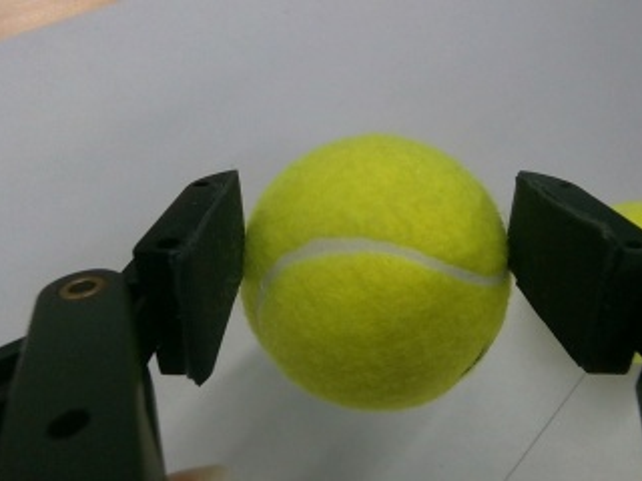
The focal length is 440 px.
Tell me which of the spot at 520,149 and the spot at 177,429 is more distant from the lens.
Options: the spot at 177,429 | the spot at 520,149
the spot at 520,149
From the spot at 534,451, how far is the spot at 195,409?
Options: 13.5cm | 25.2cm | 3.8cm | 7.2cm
13.5cm
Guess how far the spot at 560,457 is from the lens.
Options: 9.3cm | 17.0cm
17.0cm
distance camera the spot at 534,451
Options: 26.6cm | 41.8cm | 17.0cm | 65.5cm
17.0cm
